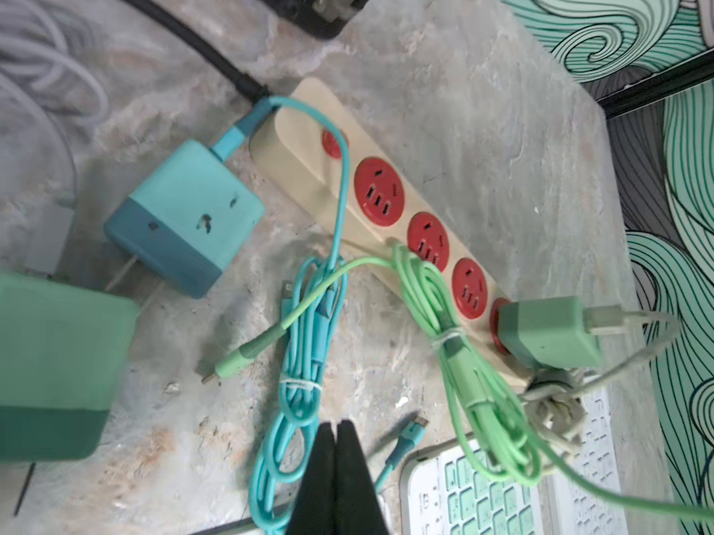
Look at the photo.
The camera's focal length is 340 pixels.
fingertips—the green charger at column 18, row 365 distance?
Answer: approx. 92 mm
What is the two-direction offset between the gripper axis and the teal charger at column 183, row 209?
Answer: left 58 mm, up 40 mm
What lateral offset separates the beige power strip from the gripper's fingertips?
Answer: left 16 mm
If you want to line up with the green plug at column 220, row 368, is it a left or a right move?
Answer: left
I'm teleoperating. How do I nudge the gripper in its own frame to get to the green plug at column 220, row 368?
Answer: left 49 mm, down 22 mm, forward 43 mm
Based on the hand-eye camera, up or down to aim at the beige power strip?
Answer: up
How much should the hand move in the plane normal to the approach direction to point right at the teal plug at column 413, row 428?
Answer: right 47 mm, down 97 mm
